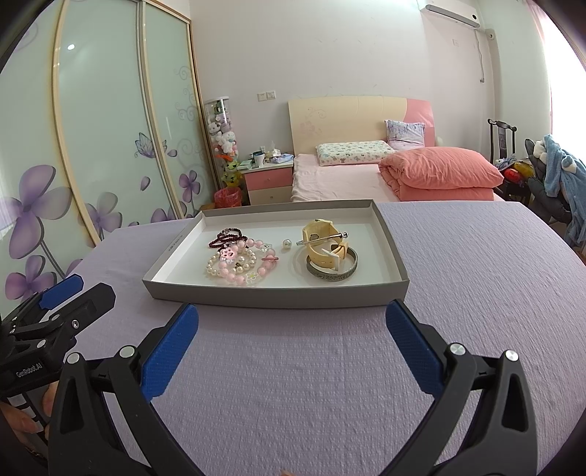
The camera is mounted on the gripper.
**Question:** Looking at this photo, what's the depth of the grey tray at (271, 298)?
**Answer:** 22.7 cm.

**Question:** Looking at this photo, what's the depth of the spot at pixel (222, 260)?
**Answer:** 29.3 cm.

**Question:** Looking at this photo, what's the depth of the lilac worktop at (476, 293)?
**Answer:** 20.1 cm.

**Question:** Looking at this photo, what's the depth of the spot at pixel (211, 144)?
**Answer:** 214.0 cm.

